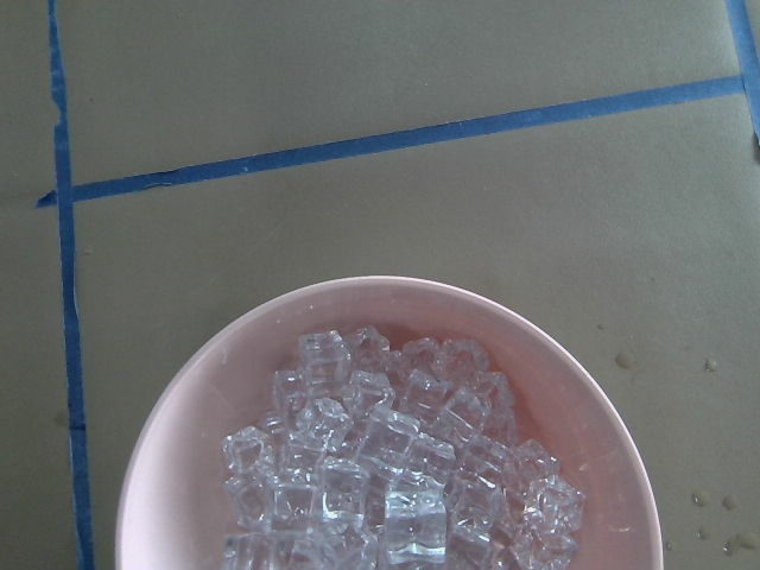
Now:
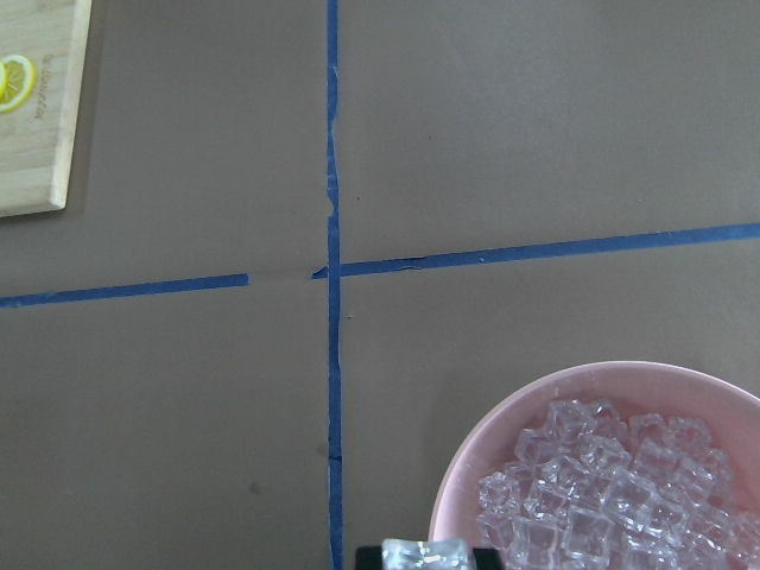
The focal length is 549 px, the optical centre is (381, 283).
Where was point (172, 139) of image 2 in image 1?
out of view
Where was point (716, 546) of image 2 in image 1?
[492, 484]
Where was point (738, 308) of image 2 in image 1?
[533, 207]
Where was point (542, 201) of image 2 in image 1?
[314, 92]
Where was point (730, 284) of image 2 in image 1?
[526, 180]
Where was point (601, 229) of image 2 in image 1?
[382, 123]
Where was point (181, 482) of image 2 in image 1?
out of view
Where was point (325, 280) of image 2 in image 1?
[55, 208]
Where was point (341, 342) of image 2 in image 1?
[78, 284]
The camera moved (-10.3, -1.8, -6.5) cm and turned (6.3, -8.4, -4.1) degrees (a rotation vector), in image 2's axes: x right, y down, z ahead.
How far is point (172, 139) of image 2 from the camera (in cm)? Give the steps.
Match in image 1: out of view, so can't triangulate
Depth ≈ 49.5 cm
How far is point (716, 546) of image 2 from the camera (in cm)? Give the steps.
Match in image 1: (492, 484)
Lens distortion: small
With the camera's turn undone = (492, 484) rotated by (-6.3, 8.4, 4.1) degrees = (568, 577)
Parallax in x = 568 - 716 = -148 px
Pixels from centre = 568 - 381 = 187 px
Depth = (focal length · move right - pixels from centre · move ahead) / parallax = (549 · (-10.3) - 187 · (-6.5)) / (-148) = (-5654.7 - (-1215.5)) / (-148) = -4439.2 / (-148) = 30.0 cm
